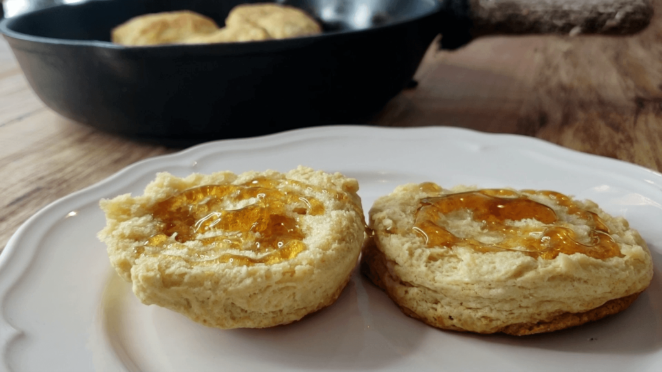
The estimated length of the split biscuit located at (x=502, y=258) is 0.072 meters.
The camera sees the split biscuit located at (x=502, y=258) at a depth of 0.179 meters.
